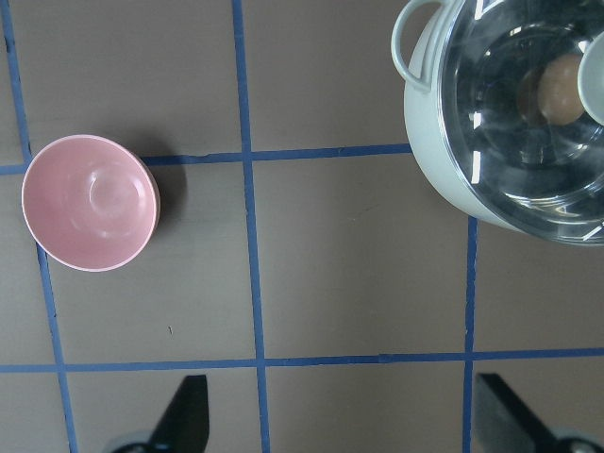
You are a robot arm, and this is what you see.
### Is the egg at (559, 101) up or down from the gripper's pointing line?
up

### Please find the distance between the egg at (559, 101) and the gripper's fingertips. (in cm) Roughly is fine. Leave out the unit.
35

